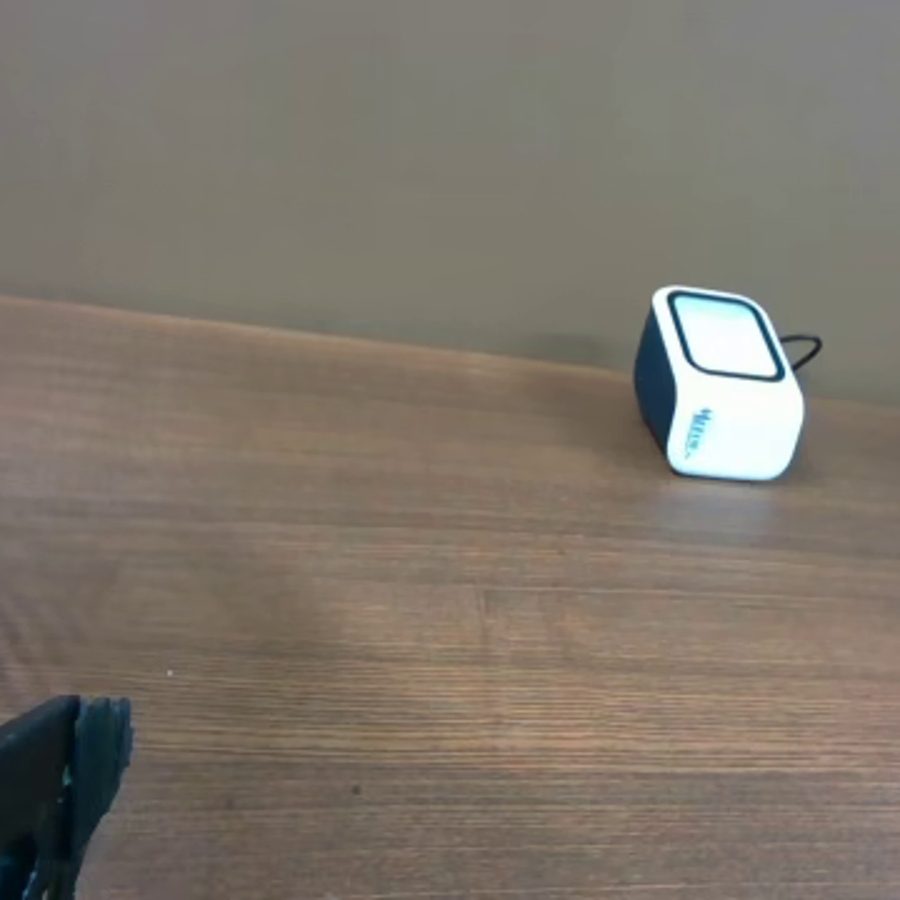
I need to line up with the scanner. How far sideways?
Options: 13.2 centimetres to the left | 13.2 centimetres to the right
13.2 centimetres to the right
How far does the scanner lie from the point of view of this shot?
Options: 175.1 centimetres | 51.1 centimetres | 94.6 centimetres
51.1 centimetres
